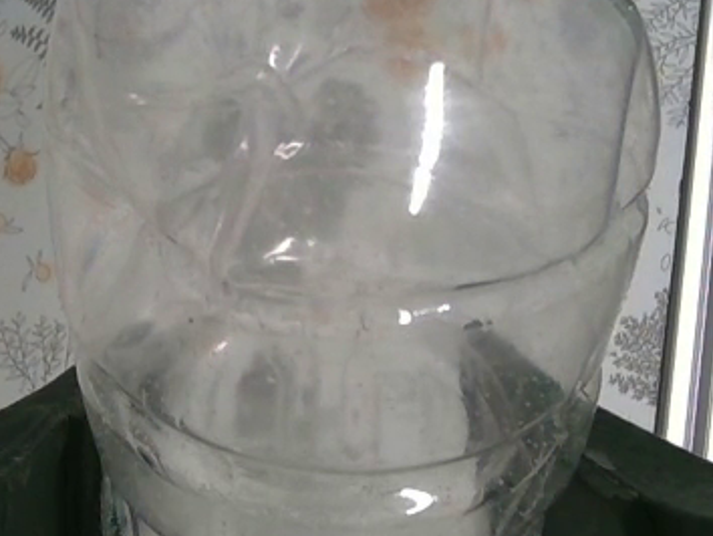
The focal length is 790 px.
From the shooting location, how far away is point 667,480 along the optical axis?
8.1cm

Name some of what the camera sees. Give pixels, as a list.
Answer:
- clear bottle [345, 164]

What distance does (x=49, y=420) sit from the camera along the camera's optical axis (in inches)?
3.63

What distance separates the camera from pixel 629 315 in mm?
379

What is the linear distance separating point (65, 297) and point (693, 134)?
32.1 cm

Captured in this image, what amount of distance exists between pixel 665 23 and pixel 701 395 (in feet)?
0.585

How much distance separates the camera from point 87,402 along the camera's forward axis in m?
0.100

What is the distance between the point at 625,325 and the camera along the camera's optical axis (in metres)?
0.379

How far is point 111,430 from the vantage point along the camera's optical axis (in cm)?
9.8

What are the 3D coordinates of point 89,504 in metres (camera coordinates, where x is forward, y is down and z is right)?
(0.096, 0.029, -0.033)

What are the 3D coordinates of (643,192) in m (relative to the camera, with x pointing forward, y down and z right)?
(0.384, -0.036, 0.136)

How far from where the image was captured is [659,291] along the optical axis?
38.0 cm

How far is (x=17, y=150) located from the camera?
0.406m
